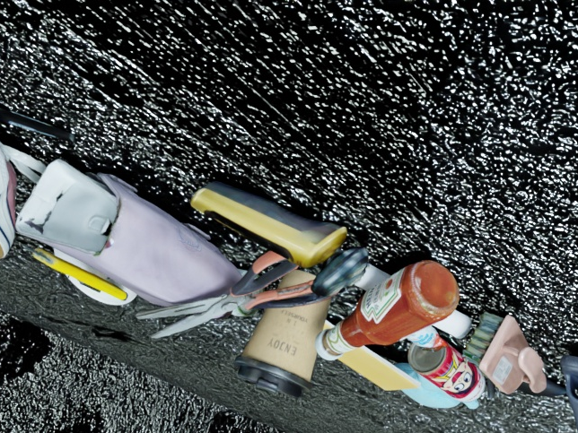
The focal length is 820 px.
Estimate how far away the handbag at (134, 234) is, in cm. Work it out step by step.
Opposite edges: (33, 188), (226, 292)
True size across the line of sight ≈ 23.1 cm
Size in pixels = √((226 - 33)² + (292 - 188)²) = 219 px
Depth = focal length · true size / size in pixels = 820 · 23.1 / 219 = 86.5 cm
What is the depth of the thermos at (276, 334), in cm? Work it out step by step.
Opposite edges: (312, 274), (251, 383)
True size across the line of sight ≈ 14.4 cm
Size in pixels = √((312 - 251)² + (383 - 274)²) = 125 px
Depth = focal length · true size / size in pixels = 820 · 14.4 / 125 = 94.5 cm
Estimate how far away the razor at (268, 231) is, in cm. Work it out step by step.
Opposite edges: (231, 290), (346, 236)
True size across the line of sight ≈ 11.5 cm
Size in pixels = √((346 - 231)² + (290 - 236)²) = 127 px
Depth = focal length · true size / size in pixels = 820 · 11.5 / 127 = 74.3 cm
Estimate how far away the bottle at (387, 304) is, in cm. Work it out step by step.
Opposite edges: (315, 348), (455, 279)
True size across the line of sight ≈ 15.5 cm
Size in pixels = √((455 - 315)² + (348 - 279)²) = 156 px
Depth = focal length · true size / size in pixels = 820 · 15.5 / 156 = 81.5 cm
